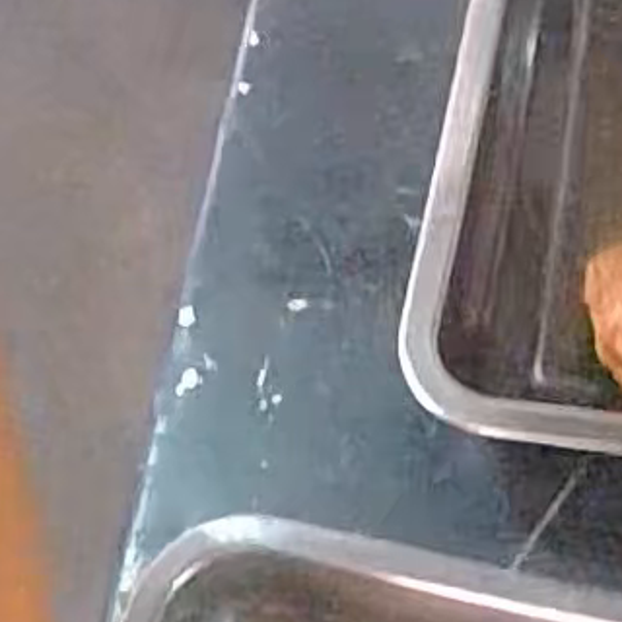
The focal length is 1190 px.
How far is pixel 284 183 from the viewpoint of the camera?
60.1 centimetres

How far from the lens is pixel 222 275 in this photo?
56.7 cm

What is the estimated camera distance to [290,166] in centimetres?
60.9

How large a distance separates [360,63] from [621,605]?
35.6 centimetres

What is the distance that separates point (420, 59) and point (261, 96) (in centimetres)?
8.7

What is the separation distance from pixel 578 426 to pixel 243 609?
0.137m

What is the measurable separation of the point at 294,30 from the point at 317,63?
0.030m

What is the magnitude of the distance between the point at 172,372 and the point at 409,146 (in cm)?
16.8

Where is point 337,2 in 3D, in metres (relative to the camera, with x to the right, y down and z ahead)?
(0.015, -0.171, 0.672)

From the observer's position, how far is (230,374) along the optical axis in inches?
20.80

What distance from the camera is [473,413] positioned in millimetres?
434

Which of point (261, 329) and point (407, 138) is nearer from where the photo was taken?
point (261, 329)

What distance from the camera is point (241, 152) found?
2.033ft

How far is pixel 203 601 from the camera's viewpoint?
16.64 inches

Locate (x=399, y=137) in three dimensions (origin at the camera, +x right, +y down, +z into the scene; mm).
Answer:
(45, -88, 603)

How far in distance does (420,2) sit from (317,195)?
14.2 centimetres

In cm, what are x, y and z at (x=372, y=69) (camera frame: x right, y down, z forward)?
(3.3, -12.9, 63.9)

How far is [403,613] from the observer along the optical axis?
42.0cm

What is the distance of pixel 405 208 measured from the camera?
571 mm
